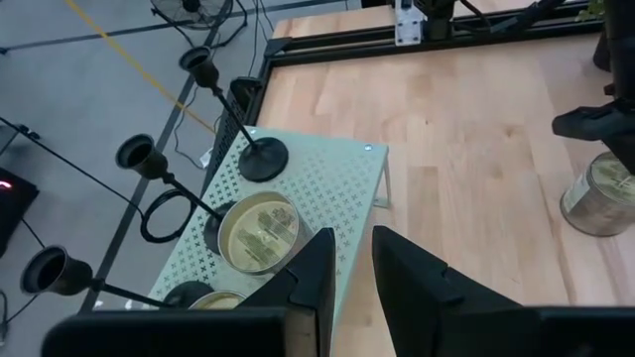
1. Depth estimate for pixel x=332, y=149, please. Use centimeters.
Roughly 41.3 cm.
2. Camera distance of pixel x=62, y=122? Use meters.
Roughly 2.352 m.
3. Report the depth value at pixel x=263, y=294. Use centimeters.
Roughly 6.3 cm.
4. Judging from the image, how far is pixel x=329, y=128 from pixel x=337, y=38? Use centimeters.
Roughly 24.9 cm.
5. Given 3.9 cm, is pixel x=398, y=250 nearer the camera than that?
No.
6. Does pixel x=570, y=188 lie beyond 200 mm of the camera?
Yes.
